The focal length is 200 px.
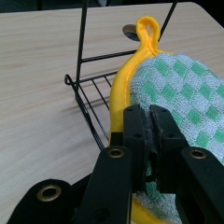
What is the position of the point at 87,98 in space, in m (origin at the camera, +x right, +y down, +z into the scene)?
(-0.032, -0.018, 0.270)

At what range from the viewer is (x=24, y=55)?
0.968 feet

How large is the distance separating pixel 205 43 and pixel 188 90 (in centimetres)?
33.6

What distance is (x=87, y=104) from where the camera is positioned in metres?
0.273

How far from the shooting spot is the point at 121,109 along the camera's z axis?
0.119m

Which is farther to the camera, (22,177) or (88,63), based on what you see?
(88,63)

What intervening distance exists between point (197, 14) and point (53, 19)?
1.119ft

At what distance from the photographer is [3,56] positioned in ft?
0.940

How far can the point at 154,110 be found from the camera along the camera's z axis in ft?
0.355

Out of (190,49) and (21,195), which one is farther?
(190,49)

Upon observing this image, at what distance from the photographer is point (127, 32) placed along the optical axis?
0.377 meters

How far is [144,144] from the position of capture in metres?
0.079

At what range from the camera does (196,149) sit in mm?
73

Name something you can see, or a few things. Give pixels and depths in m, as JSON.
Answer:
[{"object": "checked cloth", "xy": [191, 104], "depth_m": 0.136}]

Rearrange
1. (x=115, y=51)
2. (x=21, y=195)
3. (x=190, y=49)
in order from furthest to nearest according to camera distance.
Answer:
(x=190, y=49), (x=115, y=51), (x=21, y=195)

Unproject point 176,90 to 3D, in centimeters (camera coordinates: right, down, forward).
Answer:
(4.5, -1.5, 13.8)

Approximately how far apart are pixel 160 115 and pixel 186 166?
0.036 m

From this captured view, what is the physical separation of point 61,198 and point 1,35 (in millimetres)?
319
